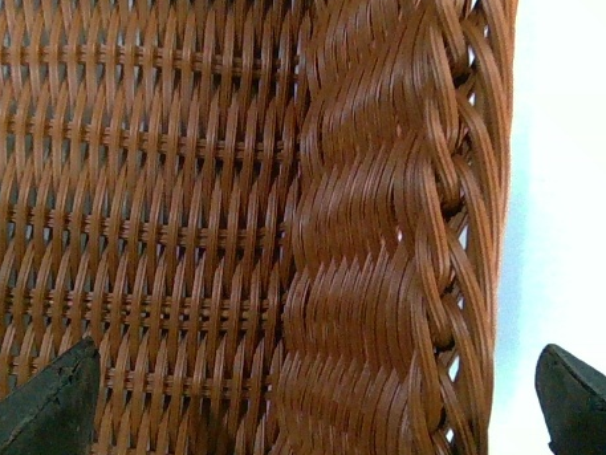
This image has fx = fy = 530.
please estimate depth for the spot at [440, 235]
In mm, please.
85 mm.
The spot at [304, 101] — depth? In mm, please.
151 mm.
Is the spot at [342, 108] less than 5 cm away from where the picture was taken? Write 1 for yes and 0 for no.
0
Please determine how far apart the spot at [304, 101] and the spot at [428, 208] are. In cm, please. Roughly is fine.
8 cm.
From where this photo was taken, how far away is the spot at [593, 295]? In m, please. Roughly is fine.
0.16 m.
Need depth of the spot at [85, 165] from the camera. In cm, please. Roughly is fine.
15 cm.
